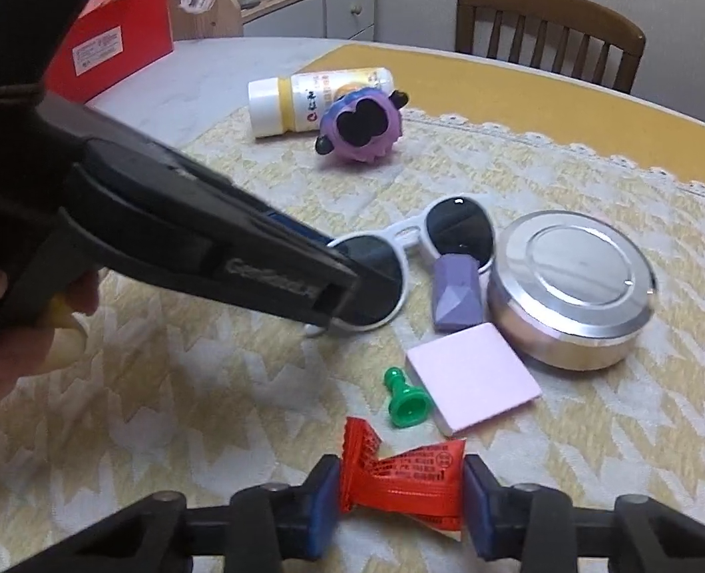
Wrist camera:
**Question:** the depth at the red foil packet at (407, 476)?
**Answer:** 13.3cm, roughly.

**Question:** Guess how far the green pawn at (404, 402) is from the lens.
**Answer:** Looks like 18.4cm.

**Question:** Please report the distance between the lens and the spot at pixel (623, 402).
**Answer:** 18.7cm, roughly.

